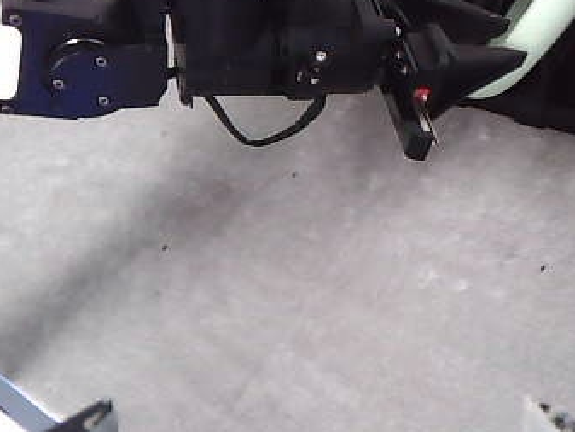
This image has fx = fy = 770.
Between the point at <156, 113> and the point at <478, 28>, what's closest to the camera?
Going with the point at <478, 28>.
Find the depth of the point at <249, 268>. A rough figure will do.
Estimated at 59 centimeters.
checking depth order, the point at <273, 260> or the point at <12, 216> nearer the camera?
Closer: the point at <273, 260>
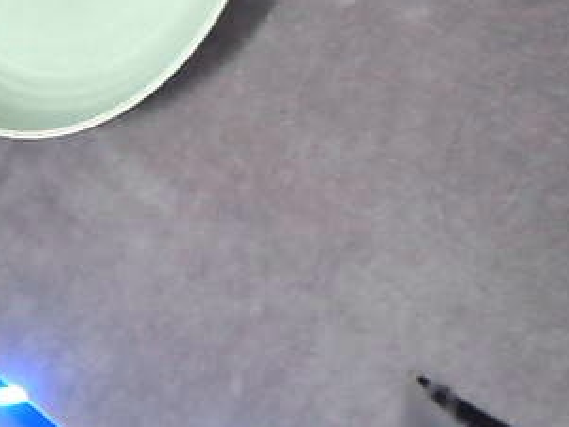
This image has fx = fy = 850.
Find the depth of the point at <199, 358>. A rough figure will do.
Estimated at 35 centimeters.
